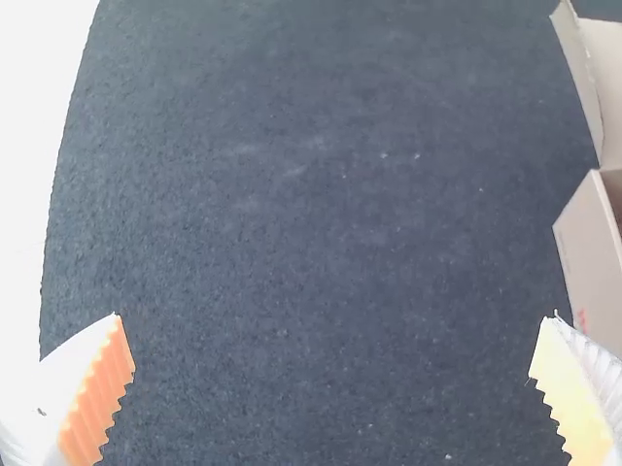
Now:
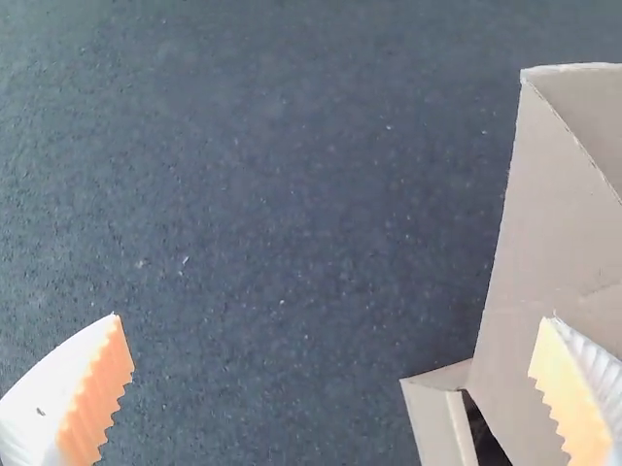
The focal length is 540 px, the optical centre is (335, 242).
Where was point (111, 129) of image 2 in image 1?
[357, 74]
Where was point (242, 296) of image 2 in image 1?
[454, 180]
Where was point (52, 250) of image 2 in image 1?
[309, 139]
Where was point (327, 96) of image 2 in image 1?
[502, 78]
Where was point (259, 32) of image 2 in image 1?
[456, 36]
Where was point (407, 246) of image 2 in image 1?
[556, 167]
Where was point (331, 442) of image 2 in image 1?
[510, 283]
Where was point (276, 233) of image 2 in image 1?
[475, 147]
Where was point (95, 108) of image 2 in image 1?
[344, 60]
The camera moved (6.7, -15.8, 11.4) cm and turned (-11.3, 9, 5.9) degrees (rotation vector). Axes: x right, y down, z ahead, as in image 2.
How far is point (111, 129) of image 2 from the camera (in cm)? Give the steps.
Match in image 1: (357, 74)
Lens distortion: too large to triangulate
Depth by eye ≈ 28.7 cm
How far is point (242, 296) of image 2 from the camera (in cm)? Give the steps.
Match in image 1: (454, 180)
Lens distortion: small
Without the rotation = (454, 180) rotated by (11.3, -9, -5.9) degrees = (358, 63)
Parallax in y = 63 - 296 = -233 px
Pixels from centre = 63 - 242 = -179 px
Depth = (focal length * move down - pixels from centre * move ahead) / parallax = (540 * (-15.8) - (-179) * 11.4) / (-233) = (-8532 - (-2040.6)) / (-233) = -6491.4 / (-233) = 27.9 cm
